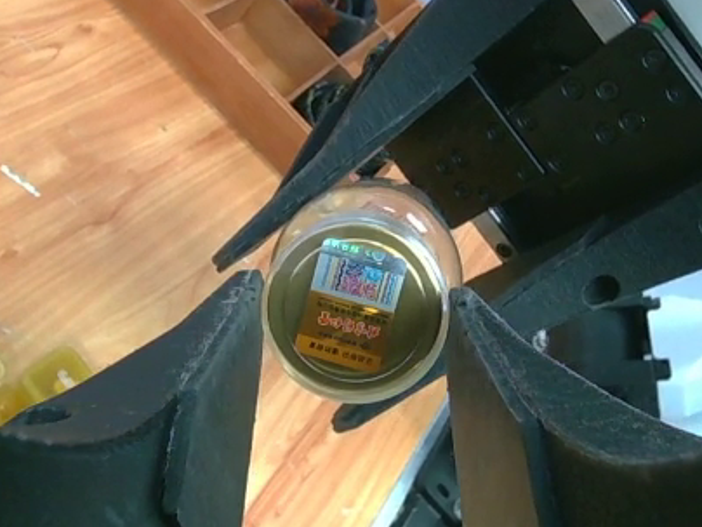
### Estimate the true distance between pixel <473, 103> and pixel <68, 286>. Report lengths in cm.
approx. 27.4 cm

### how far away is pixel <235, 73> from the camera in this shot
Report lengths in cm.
approx. 47.5 cm

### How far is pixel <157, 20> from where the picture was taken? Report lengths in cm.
approx. 47.8 cm

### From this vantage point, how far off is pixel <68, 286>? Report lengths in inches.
approx. 15.1 in

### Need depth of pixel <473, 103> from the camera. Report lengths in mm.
approx. 199 mm

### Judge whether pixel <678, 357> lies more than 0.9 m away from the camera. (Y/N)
N

